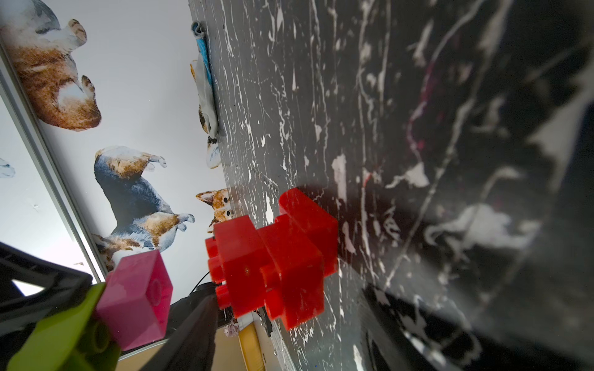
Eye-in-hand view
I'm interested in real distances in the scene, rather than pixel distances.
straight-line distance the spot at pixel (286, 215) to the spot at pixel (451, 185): 75 millimetres
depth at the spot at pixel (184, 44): 572 millimetres
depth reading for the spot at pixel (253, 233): 101 millimetres
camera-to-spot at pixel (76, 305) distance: 88 millimetres
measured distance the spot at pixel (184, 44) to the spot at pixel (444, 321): 732 millimetres
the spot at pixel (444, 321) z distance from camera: 61 millimetres
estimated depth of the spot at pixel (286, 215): 113 millimetres
